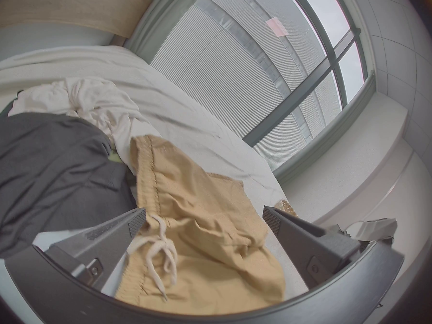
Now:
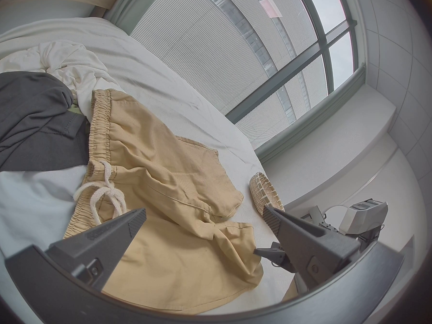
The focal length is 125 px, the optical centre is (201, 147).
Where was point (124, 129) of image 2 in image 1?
[167, 177]
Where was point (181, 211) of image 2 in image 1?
[226, 252]
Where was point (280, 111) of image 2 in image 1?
[296, 129]
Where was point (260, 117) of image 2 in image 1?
[277, 139]
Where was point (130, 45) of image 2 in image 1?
[152, 75]
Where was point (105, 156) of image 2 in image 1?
[155, 209]
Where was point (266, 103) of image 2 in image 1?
[283, 124]
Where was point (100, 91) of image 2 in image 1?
[140, 139]
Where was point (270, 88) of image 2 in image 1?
[285, 109]
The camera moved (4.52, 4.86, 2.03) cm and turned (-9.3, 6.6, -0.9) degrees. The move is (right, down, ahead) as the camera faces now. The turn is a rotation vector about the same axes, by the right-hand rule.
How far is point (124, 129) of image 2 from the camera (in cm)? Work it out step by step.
In image 1: (167, 177)
Lens distortion: too large to triangulate
Depth by eye ≈ 19.2 cm
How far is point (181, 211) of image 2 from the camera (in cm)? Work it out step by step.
In image 1: (226, 252)
Lens distortion: too large to triangulate
Depth by eye ≈ 17.8 cm
